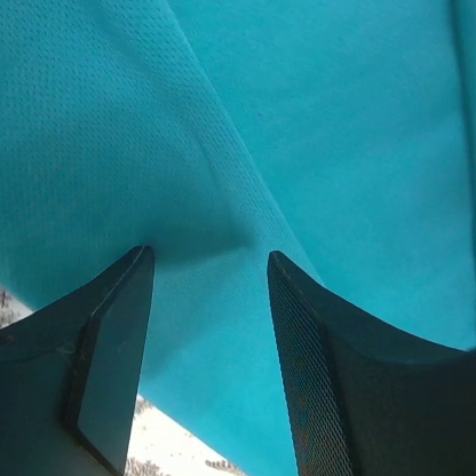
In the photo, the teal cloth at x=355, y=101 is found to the right of the gripper.
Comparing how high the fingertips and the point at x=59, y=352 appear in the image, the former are higher.
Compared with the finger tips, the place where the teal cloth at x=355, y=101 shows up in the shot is higher.
